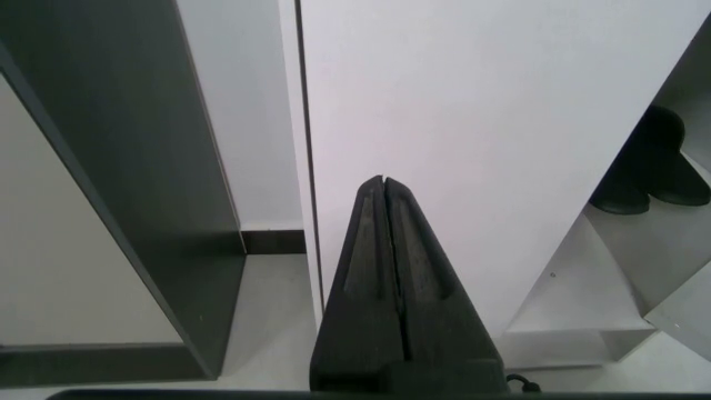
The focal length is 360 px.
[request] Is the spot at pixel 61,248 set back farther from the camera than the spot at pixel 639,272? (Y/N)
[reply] N
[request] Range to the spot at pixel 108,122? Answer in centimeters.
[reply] about 30cm
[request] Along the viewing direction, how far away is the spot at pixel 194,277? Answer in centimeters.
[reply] about 48cm
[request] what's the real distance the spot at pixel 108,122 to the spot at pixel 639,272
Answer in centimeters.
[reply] about 66cm
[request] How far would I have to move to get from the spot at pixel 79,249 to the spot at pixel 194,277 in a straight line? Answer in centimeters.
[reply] about 16cm
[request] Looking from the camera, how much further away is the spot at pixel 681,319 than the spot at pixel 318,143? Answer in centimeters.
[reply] about 20cm
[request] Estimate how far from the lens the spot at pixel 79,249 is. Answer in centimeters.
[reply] about 33cm
